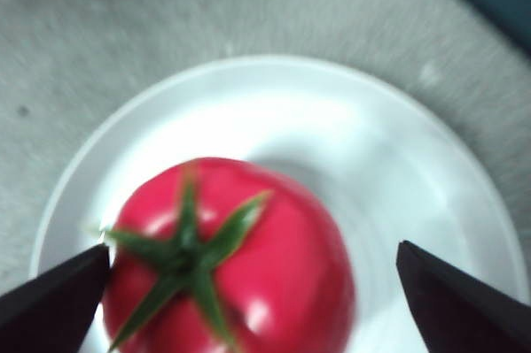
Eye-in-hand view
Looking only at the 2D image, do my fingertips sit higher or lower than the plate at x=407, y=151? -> The fingertips are lower in the 2D image.
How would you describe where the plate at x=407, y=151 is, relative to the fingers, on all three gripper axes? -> Roughly 2.4 inches to the right, 0.6 inches up and 1.9 inches forward.
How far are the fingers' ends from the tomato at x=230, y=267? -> Roughly 0.9 inches.
